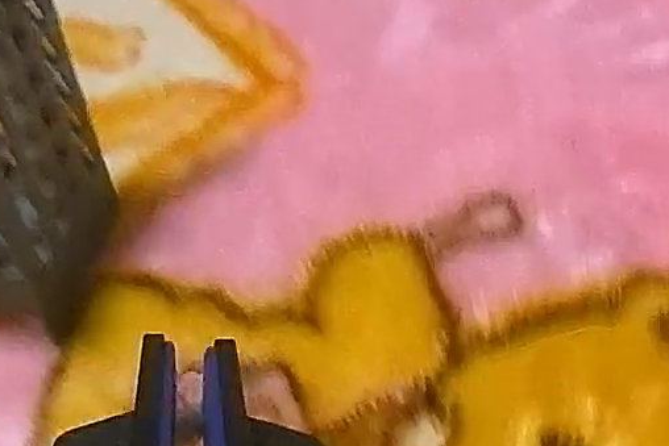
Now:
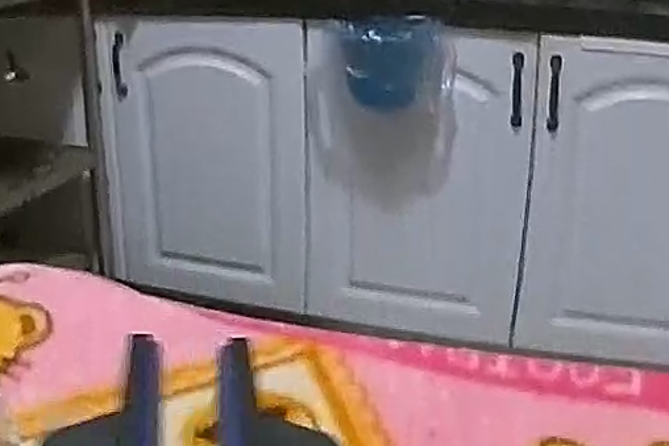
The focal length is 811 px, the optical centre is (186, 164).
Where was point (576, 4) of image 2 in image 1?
out of view
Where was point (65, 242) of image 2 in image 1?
out of view
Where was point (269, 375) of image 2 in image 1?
out of view
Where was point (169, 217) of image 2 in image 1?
out of view
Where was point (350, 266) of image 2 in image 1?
out of view
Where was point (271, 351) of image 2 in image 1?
out of view
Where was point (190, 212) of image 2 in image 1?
out of view
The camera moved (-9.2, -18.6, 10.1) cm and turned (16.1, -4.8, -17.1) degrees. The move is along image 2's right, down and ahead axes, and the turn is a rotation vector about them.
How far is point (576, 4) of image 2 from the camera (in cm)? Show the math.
In image 1: out of view, so can't triangulate
Depth by eye ~ 118.1 cm
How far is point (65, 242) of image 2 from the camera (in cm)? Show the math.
In image 1: out of view, so can't triangulate
Depth by eye ~ 168.9 cm
